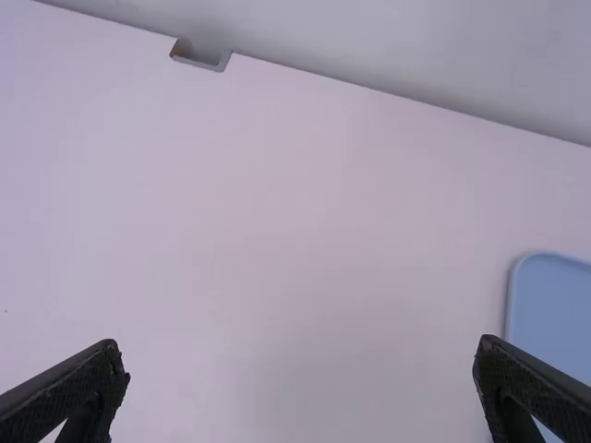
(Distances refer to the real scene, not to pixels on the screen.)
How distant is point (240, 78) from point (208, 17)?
81mm

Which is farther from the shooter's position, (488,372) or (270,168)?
(270,168)

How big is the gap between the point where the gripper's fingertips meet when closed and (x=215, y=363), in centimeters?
21.9

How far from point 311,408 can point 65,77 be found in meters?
0.410

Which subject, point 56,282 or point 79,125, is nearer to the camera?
point 56,282

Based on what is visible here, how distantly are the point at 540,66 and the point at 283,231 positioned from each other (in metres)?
0.289

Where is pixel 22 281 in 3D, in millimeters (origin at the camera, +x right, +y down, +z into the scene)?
(-233, 48, 305)

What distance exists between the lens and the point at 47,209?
328mm

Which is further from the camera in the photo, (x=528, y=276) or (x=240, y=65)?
(x=240, y=65)

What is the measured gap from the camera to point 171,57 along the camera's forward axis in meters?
0.398

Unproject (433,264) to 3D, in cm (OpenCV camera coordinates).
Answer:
(12.4, 3.5, 32.8)

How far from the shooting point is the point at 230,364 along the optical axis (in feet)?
0.953

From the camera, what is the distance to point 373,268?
32.4 cm

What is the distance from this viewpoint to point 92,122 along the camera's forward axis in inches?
14.32

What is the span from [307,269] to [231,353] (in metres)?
0.095

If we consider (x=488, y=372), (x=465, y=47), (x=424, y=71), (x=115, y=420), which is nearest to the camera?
(x=488, y=372)

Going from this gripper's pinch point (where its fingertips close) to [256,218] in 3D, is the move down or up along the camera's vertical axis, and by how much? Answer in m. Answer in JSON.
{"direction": "up", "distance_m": 0.042}

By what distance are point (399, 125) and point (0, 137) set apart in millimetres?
401

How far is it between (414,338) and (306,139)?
21.3 cm

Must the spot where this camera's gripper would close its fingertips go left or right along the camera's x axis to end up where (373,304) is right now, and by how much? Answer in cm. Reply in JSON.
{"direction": "right", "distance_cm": 6.6}

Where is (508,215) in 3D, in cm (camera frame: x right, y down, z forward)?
(20.6, -1.0, 34.9)

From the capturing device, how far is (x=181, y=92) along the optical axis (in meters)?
0.382

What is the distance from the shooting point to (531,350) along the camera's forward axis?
0.996 feet

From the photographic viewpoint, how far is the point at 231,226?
33.1 cm

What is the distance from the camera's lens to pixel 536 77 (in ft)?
1.152

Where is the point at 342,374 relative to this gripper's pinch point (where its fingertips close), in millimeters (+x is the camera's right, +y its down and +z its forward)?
(36, 85, 197)

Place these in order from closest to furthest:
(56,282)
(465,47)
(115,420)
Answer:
(115,420) → (56,282) → (465,47)
